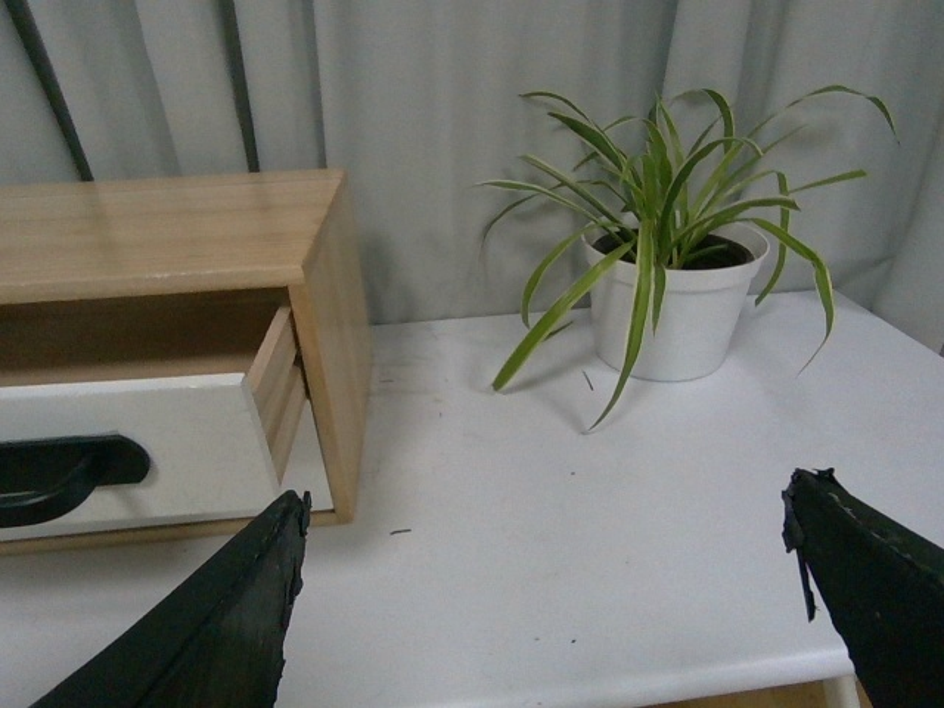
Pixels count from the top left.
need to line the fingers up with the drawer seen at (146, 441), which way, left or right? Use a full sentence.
To reach the drawer seen at (146, 441), the hand has to go left.
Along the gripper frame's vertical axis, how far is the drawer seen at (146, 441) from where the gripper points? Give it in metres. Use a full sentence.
The TCP, moving up or down in the end effector's frame to center on the drawer seen at (146, 441), needs to go 0.097 m down.
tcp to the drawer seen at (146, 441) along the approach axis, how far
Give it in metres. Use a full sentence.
The along-axis distance from the fingertips to the drawer seen at (146, 441) works out to 0.138 m.
